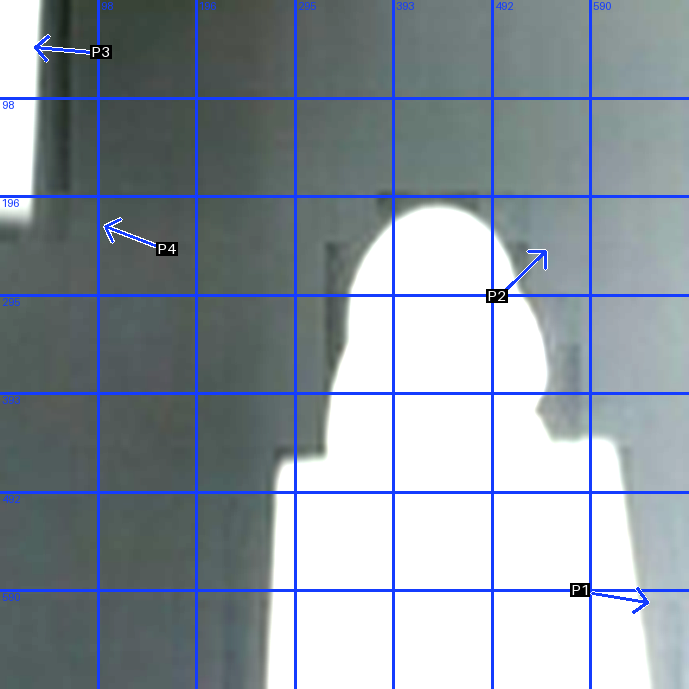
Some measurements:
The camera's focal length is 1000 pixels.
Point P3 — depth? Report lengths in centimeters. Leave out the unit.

16.4

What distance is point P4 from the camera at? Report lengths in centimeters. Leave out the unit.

16.7

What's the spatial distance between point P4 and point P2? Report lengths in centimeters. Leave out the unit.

7.3

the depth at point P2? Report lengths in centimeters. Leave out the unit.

16.9

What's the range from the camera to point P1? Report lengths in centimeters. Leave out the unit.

16.9

